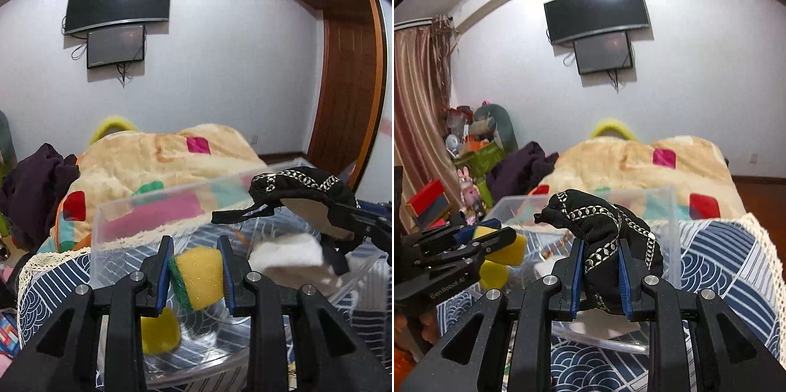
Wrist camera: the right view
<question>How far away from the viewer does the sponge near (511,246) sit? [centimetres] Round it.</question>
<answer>19 cm.</answer>
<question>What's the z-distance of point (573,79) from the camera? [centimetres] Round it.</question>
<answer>124 cm.</answer>
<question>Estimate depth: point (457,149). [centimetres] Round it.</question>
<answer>142 cm.</answer>
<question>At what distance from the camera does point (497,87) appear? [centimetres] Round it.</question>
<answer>138 cm.</answer>
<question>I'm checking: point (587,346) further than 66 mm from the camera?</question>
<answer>Yes.</answer>
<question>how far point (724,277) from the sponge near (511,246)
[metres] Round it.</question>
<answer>0.23 m.</answer>
